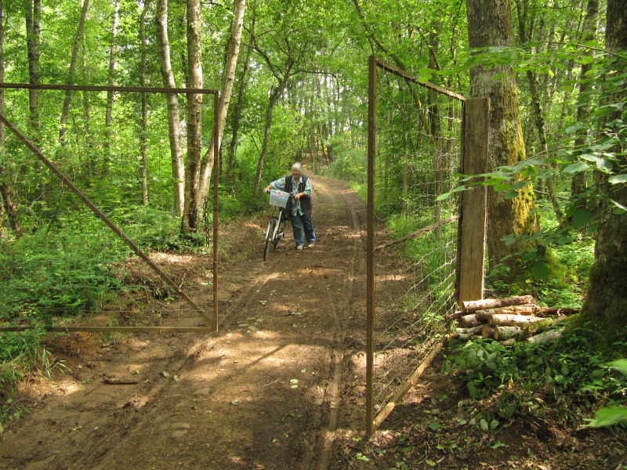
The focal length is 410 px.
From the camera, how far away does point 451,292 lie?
5074 mm

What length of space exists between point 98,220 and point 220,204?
7240 mm

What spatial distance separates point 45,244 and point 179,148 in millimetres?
4411

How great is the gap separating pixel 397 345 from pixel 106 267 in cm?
404

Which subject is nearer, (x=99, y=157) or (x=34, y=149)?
(x=34, y=149)

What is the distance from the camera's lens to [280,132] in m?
19.0

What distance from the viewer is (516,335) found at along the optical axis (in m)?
3.73

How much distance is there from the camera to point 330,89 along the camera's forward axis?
4294 cm

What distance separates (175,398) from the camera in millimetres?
3875

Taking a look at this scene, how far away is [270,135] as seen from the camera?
18750mm

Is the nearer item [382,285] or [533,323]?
[533,323]

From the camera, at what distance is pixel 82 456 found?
10.1 feet

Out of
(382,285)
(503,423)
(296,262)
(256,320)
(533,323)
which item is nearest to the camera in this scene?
(503,423)

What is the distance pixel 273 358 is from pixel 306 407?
3.39 ft

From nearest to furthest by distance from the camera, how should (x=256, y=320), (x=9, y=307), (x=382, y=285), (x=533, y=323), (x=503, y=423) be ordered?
(x=503, y=423) < (x=533, y=323) < (x=9, y=307) < (x=256, y=320) < (x=382, y=285)

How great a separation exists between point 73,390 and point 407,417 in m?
3.15

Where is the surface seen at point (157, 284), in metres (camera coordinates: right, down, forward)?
(-2.38, 0.76, 6.29)

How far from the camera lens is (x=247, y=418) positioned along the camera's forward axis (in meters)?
3.56

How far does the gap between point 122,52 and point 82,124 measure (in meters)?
9.18

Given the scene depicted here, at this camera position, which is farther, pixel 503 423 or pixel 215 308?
pixel 215 308

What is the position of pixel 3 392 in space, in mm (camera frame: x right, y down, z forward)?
(-2704, 1378, 3605)

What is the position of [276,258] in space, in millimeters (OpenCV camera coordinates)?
(-836, 519, 9281)

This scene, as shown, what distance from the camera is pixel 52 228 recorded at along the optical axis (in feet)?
18.0
